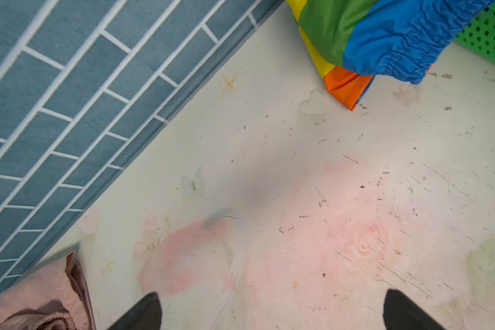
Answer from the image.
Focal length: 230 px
the rainbow-striped shorts at 377,11 vert. offset from the gripper axis, wrist cam: Up: 108 millimetres
forward reach from the jaw tips to the rainbow-striped shorts at 377,11: 133 millimetres
left or right from the jaws to the rainbow-striped shorts at 377,11: Right
